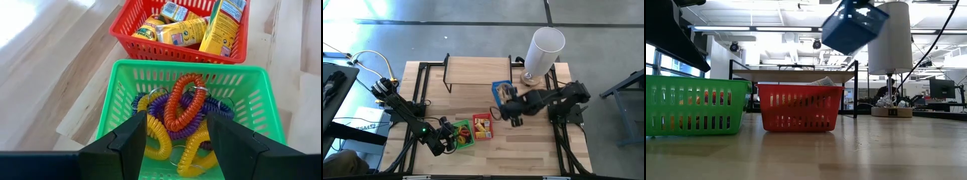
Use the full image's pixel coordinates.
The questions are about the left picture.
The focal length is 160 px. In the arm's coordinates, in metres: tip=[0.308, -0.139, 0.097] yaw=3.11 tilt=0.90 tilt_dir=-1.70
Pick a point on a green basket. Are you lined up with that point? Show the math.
Green basket: pixel (261, 108)
Going straight down, the gripper lands at: (167, 137)
Offset right in the image ≈ 0.089 m
Offset up in the image ≈ 0.026 m
Image right, in the arm's axes = (cos(yaw), sin(yaw)) = (cos(3.11), sin(3.11)) = (-1.000, 0.032)
Image up, in the arm's axes = (-sin(yaw), cos(yaw)) = (-0.032, -1.000)
Move = offset right × image right + offset up × image up = 0.089 × (-1.000, 0.032) + 0.026 × (-0.032, -1.000) = (-0.090, -0.023) m
Goal = tip + move = (0.308, -0.139) + (-0.090, -0.023) = (0.218, -0.162) m
Distance to move = √((-0.090)² + (-0.023)²) = 0.093 m
Lined up (within 0.02 m)? 0.093 ≥ 0.02, so no
